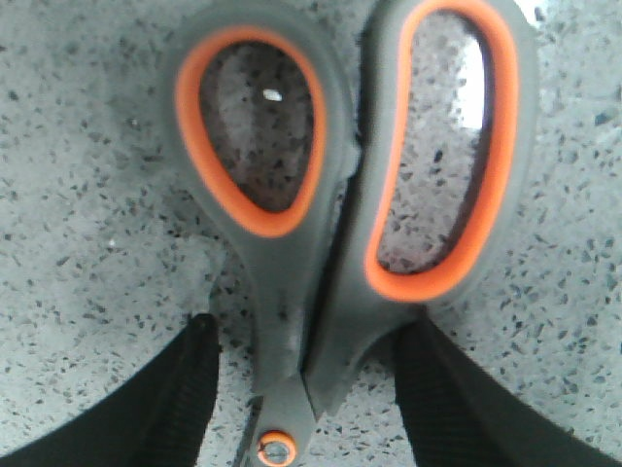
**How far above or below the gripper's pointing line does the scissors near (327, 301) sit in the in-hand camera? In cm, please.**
1.3 up

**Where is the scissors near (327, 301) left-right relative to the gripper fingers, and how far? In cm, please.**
0.4 right

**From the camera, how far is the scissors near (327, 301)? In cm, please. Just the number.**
11.4

